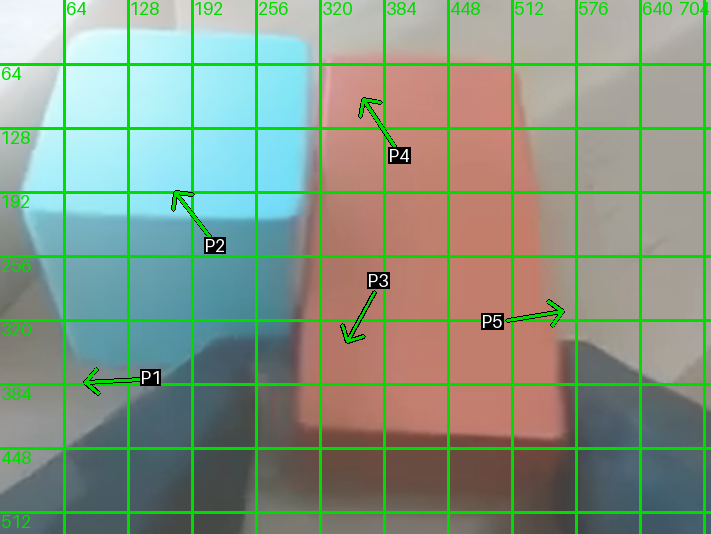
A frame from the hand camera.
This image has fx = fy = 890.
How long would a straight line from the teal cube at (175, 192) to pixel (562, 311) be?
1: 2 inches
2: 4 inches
1: 2 inches
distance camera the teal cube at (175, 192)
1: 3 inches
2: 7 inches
1: 3 inches
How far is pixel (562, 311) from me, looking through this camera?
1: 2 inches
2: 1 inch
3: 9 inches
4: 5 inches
4: 5 inches
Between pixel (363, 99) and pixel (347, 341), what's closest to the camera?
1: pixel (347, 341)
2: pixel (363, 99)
1: pixel (347, 341)
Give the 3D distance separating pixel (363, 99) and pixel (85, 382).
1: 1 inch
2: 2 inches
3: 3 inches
2: 2 inches
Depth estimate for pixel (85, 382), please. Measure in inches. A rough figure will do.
4 inches.
